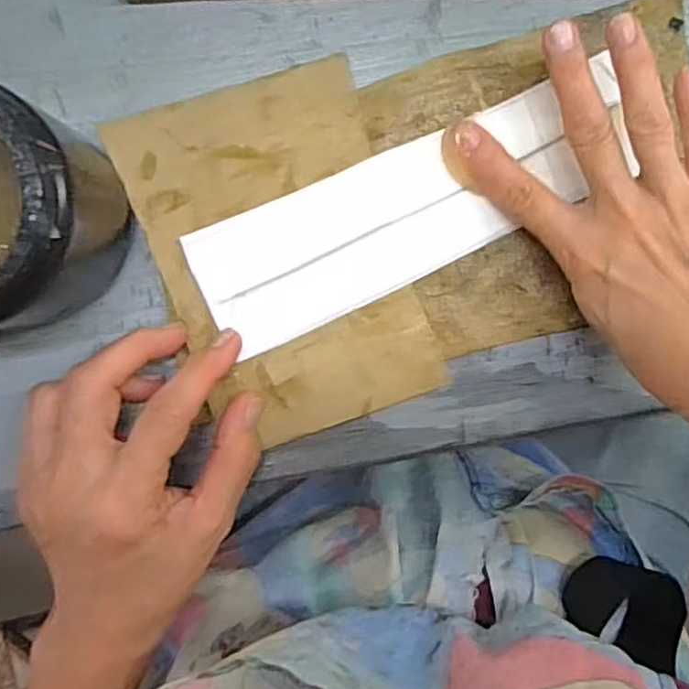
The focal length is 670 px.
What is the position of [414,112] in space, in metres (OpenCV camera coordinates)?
(0.036, -0.117, 0.330)

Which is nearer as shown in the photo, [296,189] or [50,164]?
[50,164]

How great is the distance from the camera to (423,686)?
0.27 meters

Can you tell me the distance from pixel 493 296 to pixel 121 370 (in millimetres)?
181

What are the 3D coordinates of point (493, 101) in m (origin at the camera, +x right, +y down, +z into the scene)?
(0.077, -0.125, 0.332)

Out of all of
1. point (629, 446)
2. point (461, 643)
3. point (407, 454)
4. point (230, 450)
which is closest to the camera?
point (461, 643)

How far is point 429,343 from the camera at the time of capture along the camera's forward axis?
336mm

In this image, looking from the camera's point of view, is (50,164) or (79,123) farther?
(79,123)

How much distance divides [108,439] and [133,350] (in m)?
0.04

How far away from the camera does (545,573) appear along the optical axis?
36.6cm

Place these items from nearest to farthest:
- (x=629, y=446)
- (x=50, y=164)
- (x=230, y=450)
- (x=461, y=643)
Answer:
(x=50, y=164) < (x=461, y=643) < (x=230, y=450) < (x=629, y=446)

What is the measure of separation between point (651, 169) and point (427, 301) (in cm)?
12.3

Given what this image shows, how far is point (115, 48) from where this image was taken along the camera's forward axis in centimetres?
32.8

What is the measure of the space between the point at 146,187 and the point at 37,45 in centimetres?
8.4

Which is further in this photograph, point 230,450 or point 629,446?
point 629,446

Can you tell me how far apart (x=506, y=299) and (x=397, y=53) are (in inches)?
5.41

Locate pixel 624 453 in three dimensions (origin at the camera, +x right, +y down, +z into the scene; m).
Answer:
(0.211, 0.082, 0.488)

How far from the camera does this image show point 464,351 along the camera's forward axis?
34.4cm

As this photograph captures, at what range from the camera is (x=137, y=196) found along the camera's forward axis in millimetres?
323

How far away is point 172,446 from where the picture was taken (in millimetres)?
296

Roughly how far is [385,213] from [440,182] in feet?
0.11

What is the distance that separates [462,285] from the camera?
1.116ft

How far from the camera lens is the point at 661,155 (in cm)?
27.9
